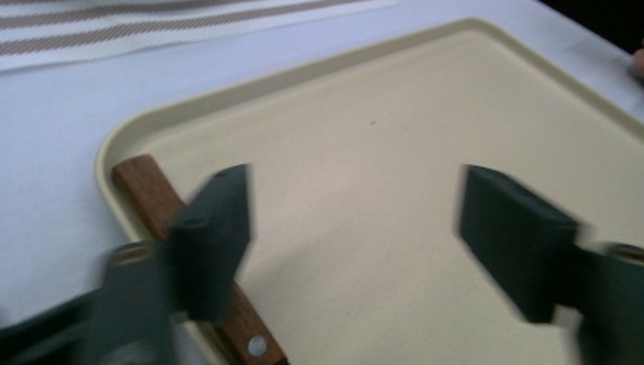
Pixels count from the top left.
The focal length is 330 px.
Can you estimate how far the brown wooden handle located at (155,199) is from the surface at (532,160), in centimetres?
24.1
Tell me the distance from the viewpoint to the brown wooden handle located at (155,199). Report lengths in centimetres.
12.2
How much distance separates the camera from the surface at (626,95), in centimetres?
36.1
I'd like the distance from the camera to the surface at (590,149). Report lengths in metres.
0.265
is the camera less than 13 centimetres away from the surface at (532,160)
No.
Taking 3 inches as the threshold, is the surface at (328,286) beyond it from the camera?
Yes.
